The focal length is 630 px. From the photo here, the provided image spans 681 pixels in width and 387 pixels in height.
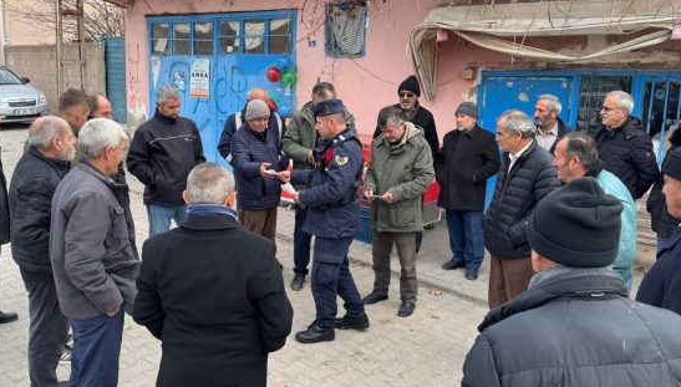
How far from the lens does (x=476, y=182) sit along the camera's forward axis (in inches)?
245

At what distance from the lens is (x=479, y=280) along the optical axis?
20.8ft

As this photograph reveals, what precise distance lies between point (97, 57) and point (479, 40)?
33.8 feet

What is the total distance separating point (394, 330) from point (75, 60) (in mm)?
13646

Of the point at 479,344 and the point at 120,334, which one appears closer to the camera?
the point at 479,344

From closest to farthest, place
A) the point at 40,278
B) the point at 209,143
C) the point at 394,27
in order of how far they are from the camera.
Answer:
the point at 40,278, the point at 394,27, the point at 209,143

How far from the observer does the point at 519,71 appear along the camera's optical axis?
7093mm

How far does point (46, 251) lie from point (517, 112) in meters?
3.01

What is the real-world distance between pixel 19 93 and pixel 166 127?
12260 mm

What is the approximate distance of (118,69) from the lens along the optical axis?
13.9 meters

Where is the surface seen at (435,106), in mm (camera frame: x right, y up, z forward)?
(1128, 1045, 7654)

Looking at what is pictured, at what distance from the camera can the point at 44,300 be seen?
354 centimetres

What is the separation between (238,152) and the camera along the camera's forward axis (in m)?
5.53

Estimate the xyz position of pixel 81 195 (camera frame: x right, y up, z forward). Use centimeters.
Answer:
(-123, -1, 295)

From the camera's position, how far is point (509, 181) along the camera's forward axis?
13.7ft

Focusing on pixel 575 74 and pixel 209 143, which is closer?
pixel 575 74

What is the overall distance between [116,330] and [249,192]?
2582 millimetres

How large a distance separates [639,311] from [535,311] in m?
0.27

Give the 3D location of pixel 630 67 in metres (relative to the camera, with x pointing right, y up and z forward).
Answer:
(2.87, 1.25, 6.43)

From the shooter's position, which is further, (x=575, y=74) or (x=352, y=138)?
(x=575, y=74)

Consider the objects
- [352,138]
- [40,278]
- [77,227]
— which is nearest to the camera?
[77,227]

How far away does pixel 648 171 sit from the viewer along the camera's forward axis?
5449mm

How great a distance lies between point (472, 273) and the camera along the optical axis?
635cm
